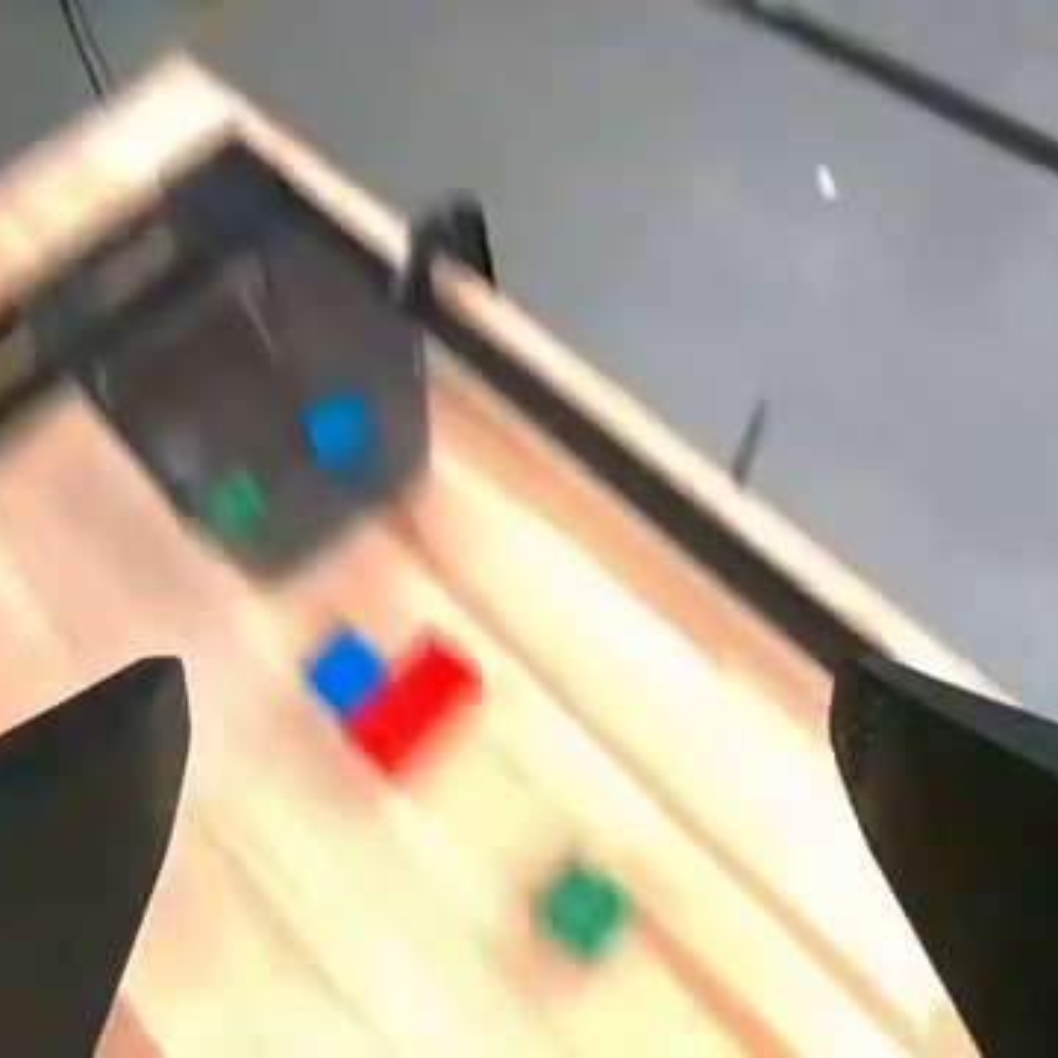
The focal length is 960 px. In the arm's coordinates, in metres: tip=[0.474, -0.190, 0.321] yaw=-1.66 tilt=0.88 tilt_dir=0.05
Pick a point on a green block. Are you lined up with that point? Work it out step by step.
Green block: pixel (583, 909)
Going straight down, the gripper lands at: (589, 963)
Error right in the picture: about -0.001 m
Error up in the picture: about 0.019 m
Picture right, in the arm's axes = (cos(yaw), sin(yaw)) = (cos(-1.66), sin(-1.66)) = (-0.089, -0.996)
Picture up, in the arm's axes = (-sin(yaw), cos(yaw)) = (0.996, -0.089)
Move = error right * picture right + error up * picture up = -0.001 * (-0.089, -0.996) + 0.019 * (0.996, -0.089) = (0.019, -0.001) m
Target = tip + move = (0.474, -0.190) + (0.019, -0.001) = (0.493, -0.191) m
Distance to move = sqrt(0.019^2 + (-0.001)^2) = 0.019 m
Lined up (within 0.02 m)? 0.019 < 0.02, so yes
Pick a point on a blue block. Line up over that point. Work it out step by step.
Blue block: pixel (342, 442)
Going straight down, the gripper lands at: (589, 963)
Error right in the picture: about -0.102 m
Error up in the picture: about 0.237 m
Picture right, in the arm's axes = (cos(yaw), sin(yaw)) = (cos(-1.66), sin(-1.66)) = (-0.089, -0.996)
Picture up, in the arm's axes = (-sin(yaw), cos(yaw)) = (0.996, -0.089)
Move = error right * picture right + error up * picture up = -0.102 * (-0.089, -0.996) + 0.237 * (0.996, -0.089) = (0.245, 0.080) m
Target = tip + move = (0.474, -0.190) + (0.245, 0.080) = (0.719, -0.110) m
Distance to move = sqrt(0.245^2 + 0.080^2) = 0.258 m
Lined up before moving (within 0.02 m)? 0.258 >= 0.02, so no
